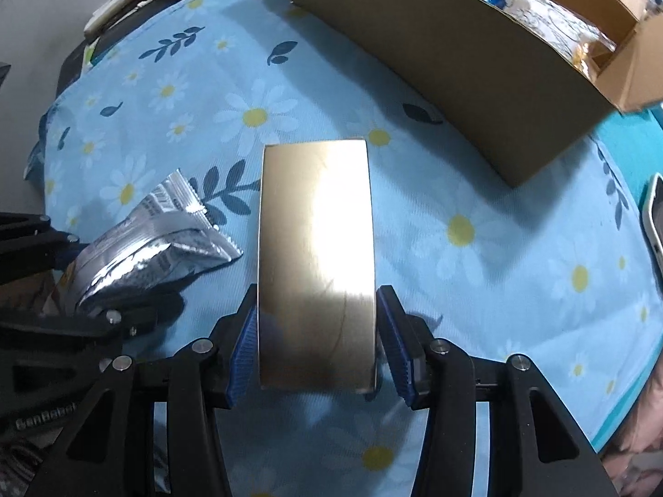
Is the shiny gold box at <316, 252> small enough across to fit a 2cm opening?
no
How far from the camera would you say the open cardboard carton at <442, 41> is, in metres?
The depth is 0.102m.
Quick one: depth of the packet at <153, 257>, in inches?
4.0in or so.
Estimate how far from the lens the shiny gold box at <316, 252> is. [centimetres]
That's 9.2cm.
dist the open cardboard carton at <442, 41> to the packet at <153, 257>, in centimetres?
About 15.8cm.
